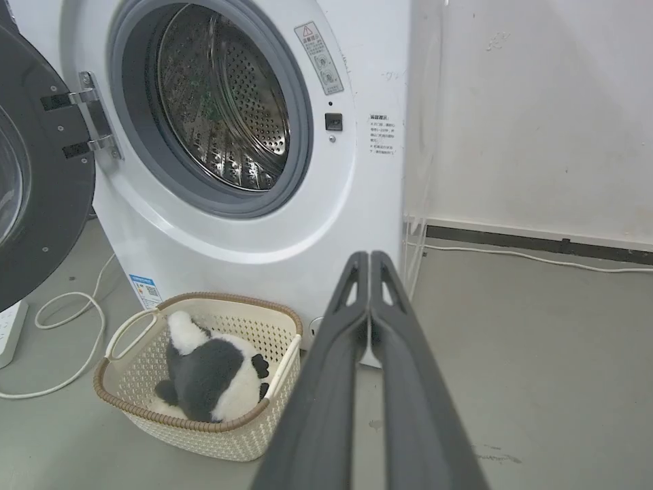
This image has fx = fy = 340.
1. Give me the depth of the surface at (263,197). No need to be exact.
537 millimetres
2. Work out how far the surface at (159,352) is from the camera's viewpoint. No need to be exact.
660 millimetres
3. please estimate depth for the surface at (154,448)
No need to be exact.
588 millimetres
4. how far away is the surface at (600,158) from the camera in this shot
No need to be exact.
748 millimetres
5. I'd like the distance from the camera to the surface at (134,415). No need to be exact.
486 millimetres
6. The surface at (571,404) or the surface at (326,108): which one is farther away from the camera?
the surface at (571,404)
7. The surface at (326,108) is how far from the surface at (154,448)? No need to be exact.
618 millimetres
